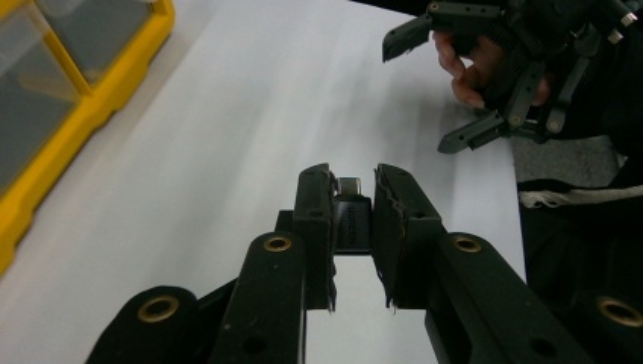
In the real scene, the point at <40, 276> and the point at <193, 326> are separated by 0.236 m, point to point.
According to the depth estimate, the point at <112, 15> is 0.273 m from the camera.
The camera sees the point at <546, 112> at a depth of 0.216 m.
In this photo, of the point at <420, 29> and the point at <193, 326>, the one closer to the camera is the point at <193, 326>.
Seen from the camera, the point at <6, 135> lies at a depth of 0.211 m.
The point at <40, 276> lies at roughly 0.218 m from the camera.
